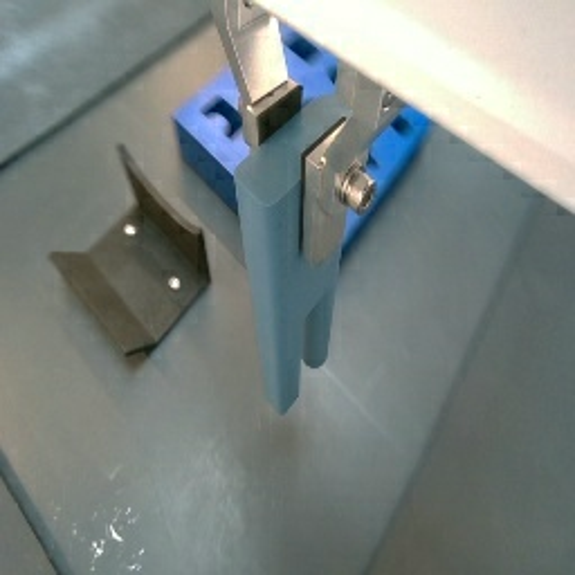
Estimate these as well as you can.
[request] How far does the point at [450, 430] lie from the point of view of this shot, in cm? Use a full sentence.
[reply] The z-distance from the camera to the point at [450, 430] is 32.7 centimeters.
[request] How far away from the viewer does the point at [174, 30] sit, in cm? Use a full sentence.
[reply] In camera coordinates, the point at [174, 30] has a depth of 52.5 centimeters.
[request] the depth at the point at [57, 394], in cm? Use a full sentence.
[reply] The z-distance from the camera to the point at [57, 394] is 33.3 centimeters.
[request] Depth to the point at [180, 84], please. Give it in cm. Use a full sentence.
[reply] Looking through the camera, the point at [180, 84] is about 49.9 centimeters away.
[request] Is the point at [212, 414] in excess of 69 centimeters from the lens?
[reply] No
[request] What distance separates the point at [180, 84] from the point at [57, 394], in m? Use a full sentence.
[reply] The straight-line distance between the point at [180, 84] and the point at [57, 394] is 0.346 meters.
